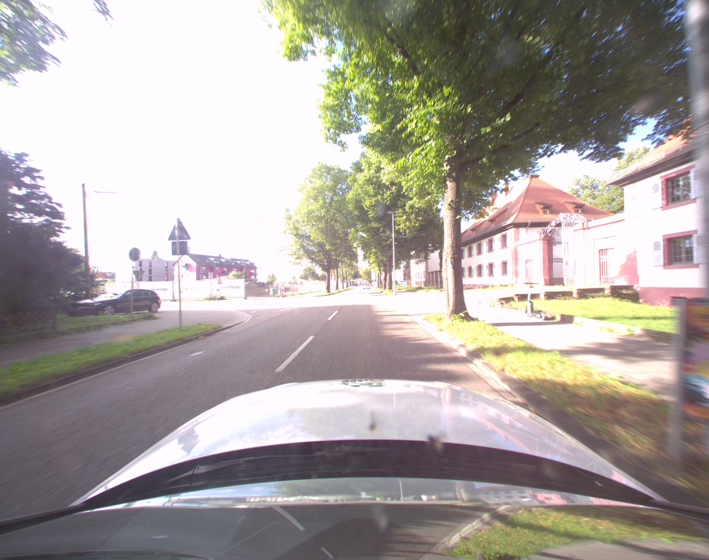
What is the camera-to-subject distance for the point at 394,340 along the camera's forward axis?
6.63m

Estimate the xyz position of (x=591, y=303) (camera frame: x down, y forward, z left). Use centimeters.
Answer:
(119, 1291, -1128)

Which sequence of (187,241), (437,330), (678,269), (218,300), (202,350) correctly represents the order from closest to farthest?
1. (202,350)
2. (437,330)
3. (187,241)
4. (678,269)
5. (218,300)

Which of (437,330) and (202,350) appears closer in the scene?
(202,350)

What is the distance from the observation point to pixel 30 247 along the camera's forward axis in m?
7.52

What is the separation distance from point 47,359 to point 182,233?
4286mm

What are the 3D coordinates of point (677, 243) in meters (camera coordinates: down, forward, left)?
(-1.72, 13.11, -15.71)

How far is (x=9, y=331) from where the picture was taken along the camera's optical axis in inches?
330

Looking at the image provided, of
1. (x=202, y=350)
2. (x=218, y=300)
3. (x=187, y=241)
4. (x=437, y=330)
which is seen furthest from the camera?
(x=218, y=300)

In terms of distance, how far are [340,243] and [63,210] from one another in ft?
108

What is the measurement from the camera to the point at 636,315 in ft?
27.1

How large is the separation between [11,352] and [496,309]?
15.1 m

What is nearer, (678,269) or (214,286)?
(678,269)

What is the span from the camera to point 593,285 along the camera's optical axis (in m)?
17.7

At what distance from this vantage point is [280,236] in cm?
3416

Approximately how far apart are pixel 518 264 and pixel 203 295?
1258 inches

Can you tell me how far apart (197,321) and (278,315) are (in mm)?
3380

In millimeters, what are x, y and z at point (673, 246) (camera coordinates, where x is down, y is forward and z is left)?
(-1598, 13315, -15745)

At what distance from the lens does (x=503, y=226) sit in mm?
28575

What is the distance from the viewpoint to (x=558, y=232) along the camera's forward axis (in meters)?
26.8

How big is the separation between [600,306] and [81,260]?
21854mm

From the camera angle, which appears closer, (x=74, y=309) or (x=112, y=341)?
(x=112, y=341)

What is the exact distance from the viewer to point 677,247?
43.7 feet
